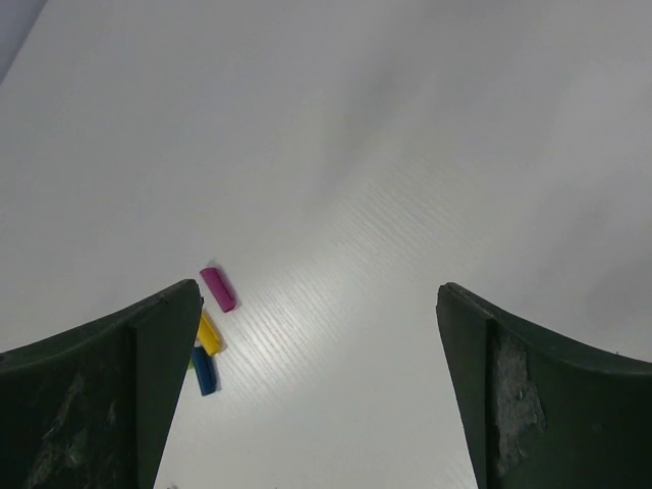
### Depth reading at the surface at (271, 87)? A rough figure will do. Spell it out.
Thirty-three centimetres

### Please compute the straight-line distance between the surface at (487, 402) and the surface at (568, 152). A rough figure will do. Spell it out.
Twenty centimetres

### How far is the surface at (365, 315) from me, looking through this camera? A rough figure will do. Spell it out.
Twenty-nine centimetres

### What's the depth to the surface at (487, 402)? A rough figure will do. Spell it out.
Ten centimetres

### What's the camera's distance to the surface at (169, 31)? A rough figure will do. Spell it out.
Thirty-eight centimetres

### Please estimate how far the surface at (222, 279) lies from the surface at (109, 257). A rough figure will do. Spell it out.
Fourteen centimetres

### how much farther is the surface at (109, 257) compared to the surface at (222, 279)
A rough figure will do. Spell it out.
Six centimetres

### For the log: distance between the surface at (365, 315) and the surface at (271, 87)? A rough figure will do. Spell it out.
Twenty centimetres

